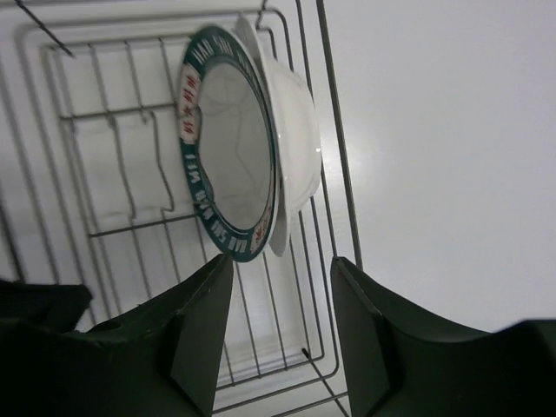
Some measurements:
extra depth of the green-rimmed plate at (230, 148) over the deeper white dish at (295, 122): 65mm
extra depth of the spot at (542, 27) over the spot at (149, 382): 384mm
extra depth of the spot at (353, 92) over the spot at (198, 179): 52mm
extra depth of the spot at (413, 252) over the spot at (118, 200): 92mm
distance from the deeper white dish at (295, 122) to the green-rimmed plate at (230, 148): 83mm
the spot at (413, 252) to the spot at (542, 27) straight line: 340mm
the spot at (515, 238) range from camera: 469mm
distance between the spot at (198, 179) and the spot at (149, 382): 292mm
